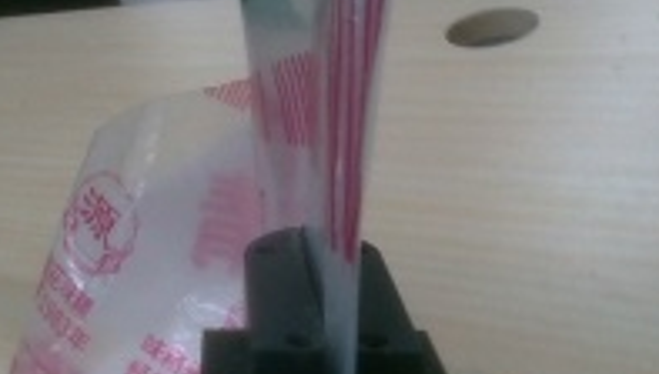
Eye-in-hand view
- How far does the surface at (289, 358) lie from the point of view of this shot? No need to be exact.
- 8 centimetres
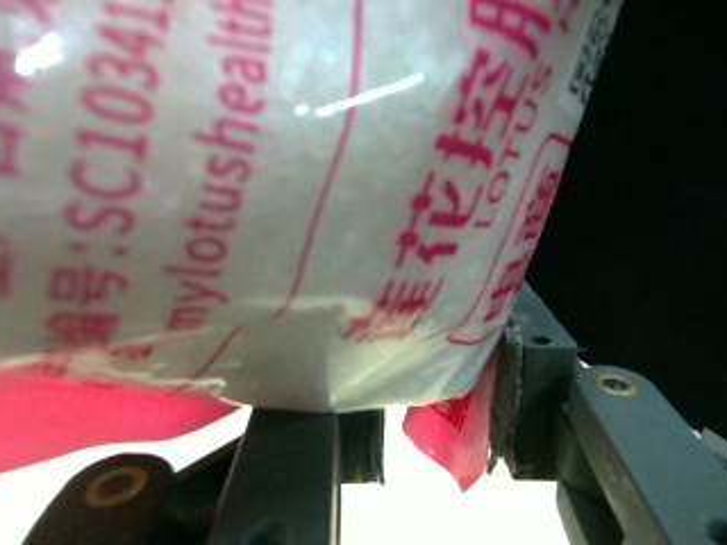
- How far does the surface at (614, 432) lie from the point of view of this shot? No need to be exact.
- 6 centimetres
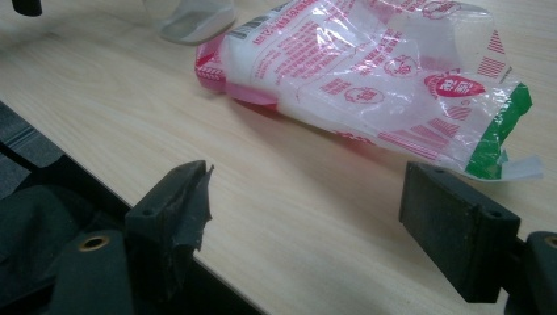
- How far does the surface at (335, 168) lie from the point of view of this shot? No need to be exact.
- 17 centimetres
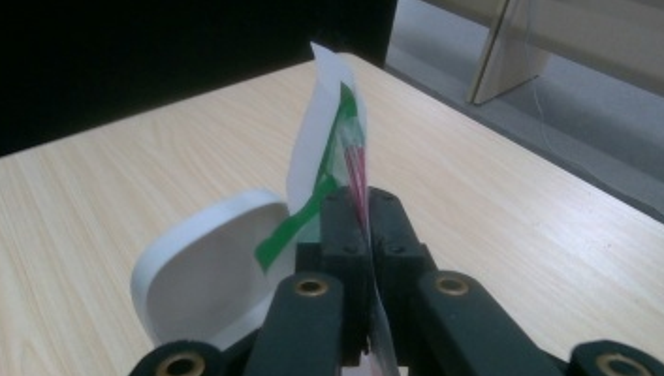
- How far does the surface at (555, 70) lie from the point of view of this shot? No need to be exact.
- 221 centimetres
